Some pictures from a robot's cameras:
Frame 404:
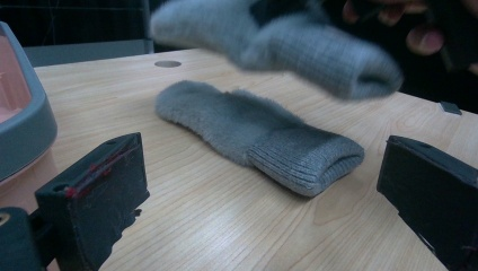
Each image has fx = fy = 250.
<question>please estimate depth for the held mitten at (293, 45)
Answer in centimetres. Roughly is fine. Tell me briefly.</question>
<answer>Maybe 16cm.</answer>
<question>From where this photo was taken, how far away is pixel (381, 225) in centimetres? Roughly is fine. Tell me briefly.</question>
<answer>Roughly 17cm from the viewpoint.</answer>
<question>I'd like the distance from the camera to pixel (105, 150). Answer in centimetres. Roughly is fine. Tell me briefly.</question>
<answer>7cm from the camera.</answer>
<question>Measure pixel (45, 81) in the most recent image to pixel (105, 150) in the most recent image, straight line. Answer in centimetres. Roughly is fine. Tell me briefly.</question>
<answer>The distance is about 37cm.</answer>
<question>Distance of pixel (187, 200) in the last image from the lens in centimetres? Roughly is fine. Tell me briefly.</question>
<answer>Depth: 18cm.</answer>
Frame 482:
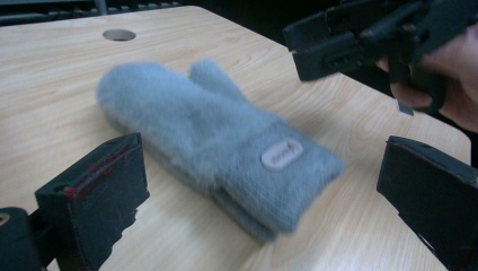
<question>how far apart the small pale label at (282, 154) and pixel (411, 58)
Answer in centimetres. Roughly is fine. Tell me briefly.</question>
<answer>Best guess: 10cm.</answer>
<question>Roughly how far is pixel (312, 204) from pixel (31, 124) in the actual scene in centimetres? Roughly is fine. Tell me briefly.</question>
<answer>It's about 27cm.</answer>
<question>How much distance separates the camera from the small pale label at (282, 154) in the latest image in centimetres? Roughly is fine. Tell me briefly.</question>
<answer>About 17cm.</answer>
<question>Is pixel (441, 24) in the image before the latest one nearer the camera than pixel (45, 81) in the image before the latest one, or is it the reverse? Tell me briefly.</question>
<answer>Pixel (441, 24) in the image before the latest one sits closer.</answer>
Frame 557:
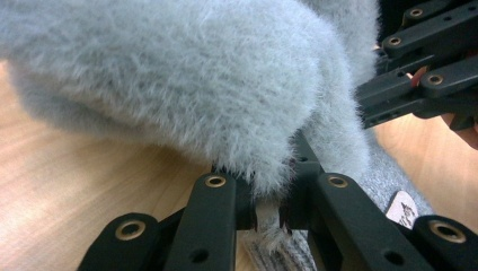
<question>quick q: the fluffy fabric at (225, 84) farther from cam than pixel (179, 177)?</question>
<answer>No.</answer>
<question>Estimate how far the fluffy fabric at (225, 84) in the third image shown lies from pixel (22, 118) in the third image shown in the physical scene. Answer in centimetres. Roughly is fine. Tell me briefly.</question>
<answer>About 15cm.</answer>
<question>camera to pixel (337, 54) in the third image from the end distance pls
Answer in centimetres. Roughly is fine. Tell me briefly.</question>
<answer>Close to 15cm.</answer>
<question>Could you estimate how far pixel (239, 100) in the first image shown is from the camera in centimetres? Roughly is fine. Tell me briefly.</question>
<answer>It's 27cm away.</answer>
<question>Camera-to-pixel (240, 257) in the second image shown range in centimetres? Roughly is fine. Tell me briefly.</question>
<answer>About 17cm.</answer>
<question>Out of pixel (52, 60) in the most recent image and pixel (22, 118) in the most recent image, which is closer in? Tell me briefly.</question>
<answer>The nearer one is pixel (52, 60) in the most recent image.</answer>
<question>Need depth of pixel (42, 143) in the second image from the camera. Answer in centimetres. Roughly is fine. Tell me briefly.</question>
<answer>Somewhere near 22cm.</answer>
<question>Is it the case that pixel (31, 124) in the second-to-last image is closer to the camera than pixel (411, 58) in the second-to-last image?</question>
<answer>No.</answer>
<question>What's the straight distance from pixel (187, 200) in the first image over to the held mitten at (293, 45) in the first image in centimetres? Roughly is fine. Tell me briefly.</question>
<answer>Roughly 13cm.</answer>
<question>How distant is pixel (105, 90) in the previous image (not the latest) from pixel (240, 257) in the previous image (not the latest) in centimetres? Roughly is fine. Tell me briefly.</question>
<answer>That's roughly 17cm.</answer>
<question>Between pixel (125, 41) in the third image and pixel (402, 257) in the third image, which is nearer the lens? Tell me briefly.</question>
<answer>Pixel (402, 257) in the third image is closer.</answer>
